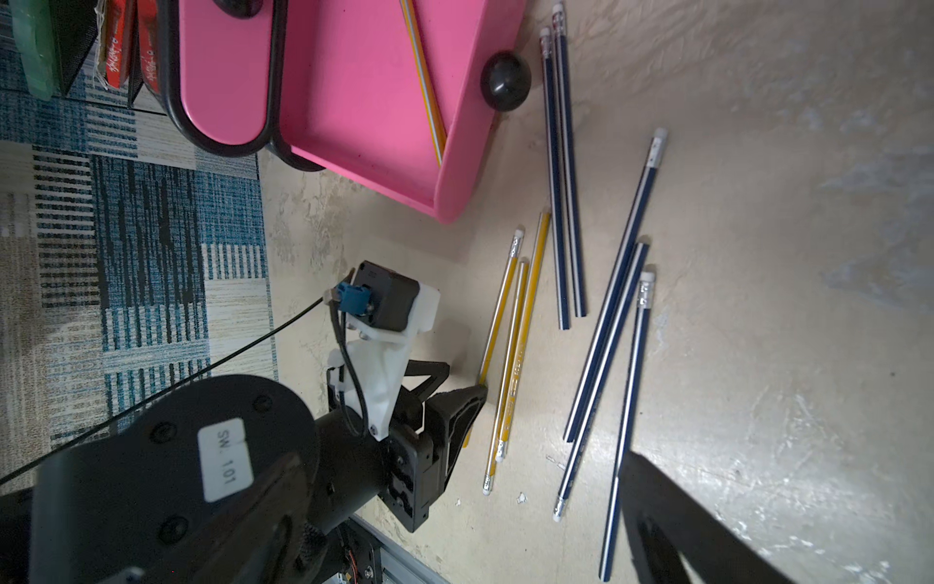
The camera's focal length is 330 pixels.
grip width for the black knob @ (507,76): 3 cm
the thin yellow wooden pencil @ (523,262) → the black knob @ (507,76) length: 11 cm
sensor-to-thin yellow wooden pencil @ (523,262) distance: 25 cm
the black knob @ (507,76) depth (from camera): 19 cm
